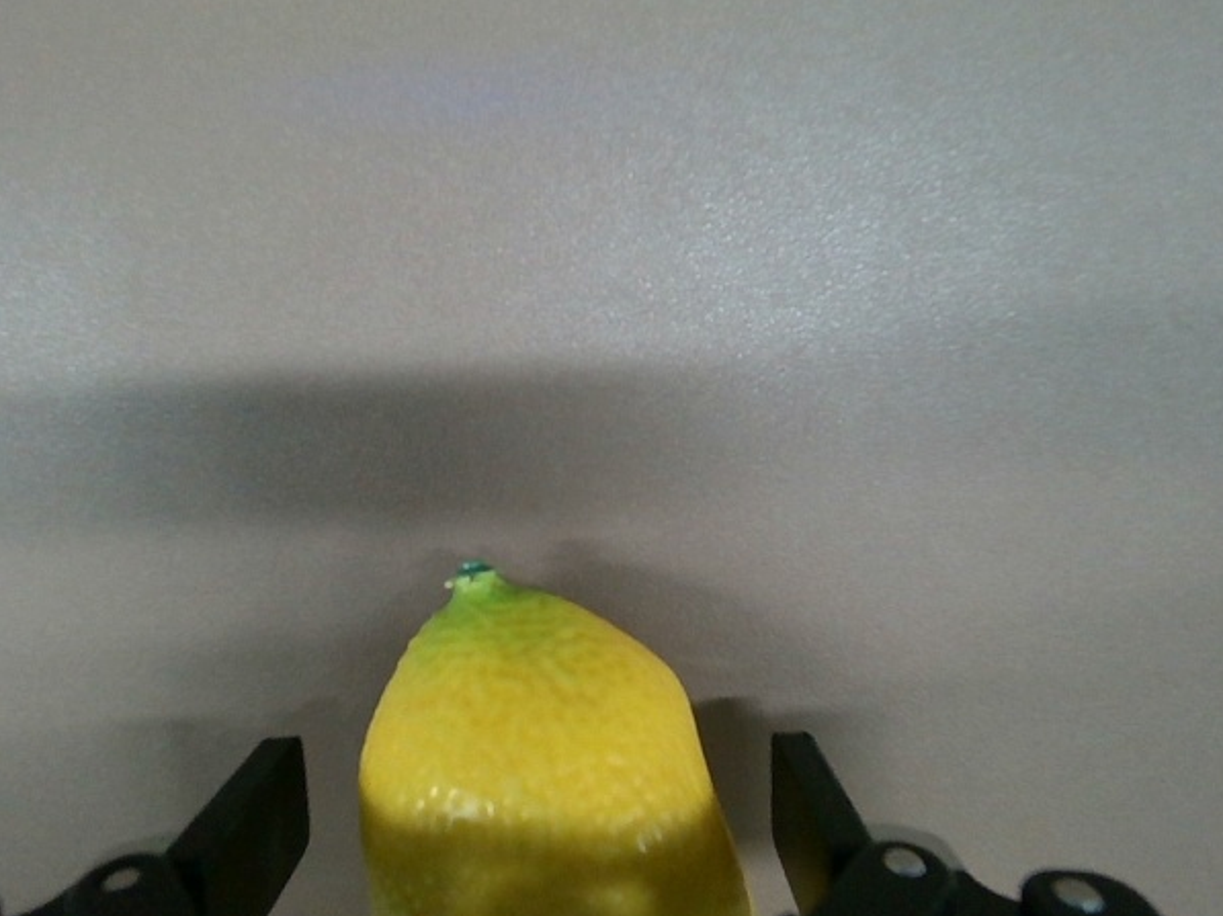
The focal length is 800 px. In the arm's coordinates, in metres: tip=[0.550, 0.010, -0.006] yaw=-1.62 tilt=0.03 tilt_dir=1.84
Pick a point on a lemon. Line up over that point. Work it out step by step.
Lemon: at (537, 785)
Where the gripper would land: (540, 746)
Gap right in the picture ≈ 0.004 m
Gap up in the picture ≈ 0.021 m (measured parallel to the ground, though from here the point appears below the landing spot)
Picture right, in the arm's axes = (cos(yaw), sin(yaw)) = (cos(-1.62), sin(-1.62)) = (-0.049, -0.999)
Picture up, in the arm's axes = (-sin(yaw), cos(yaw)) = (0.999, -0.049)
Move = gap right × picture right + gap up × picture up = 0.004 × (-0.049, -0.999) + 0.021 × (0.999, -0.049) = (0.021, -0.005) m
Goal = tip + move = (0.550, 0.010) + (0.021, -0.005) = (0.571, 0.005) m
Distance to move = √(0.021² + (-0.005)²) = 0.022 m
Lined up already (within 0.02 m)? 0.022 ≥ 0.02, so no
